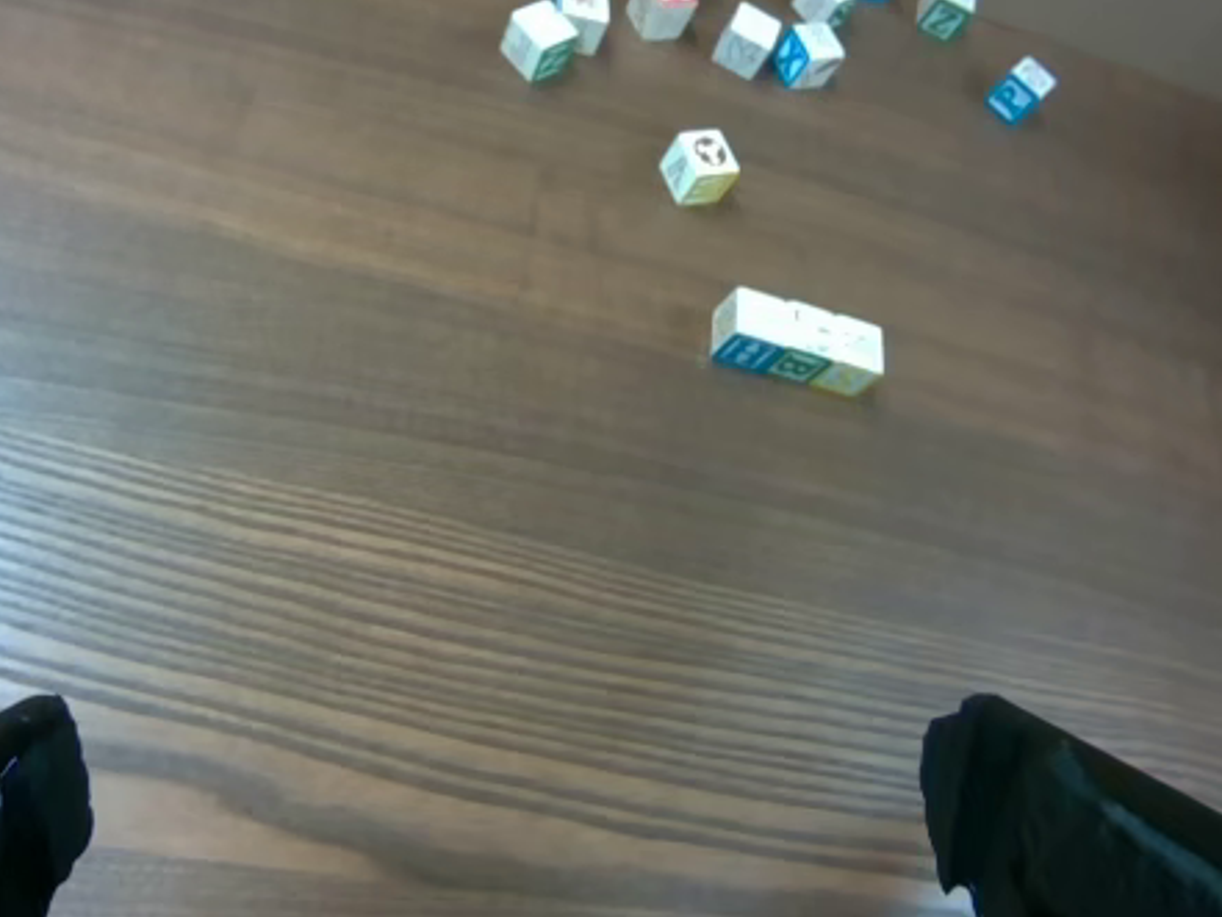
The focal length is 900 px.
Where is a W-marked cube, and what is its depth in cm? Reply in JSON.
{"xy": [810, 54], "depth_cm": 58.1}
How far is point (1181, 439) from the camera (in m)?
0.57
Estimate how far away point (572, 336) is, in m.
0.47
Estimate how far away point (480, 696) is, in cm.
38.5
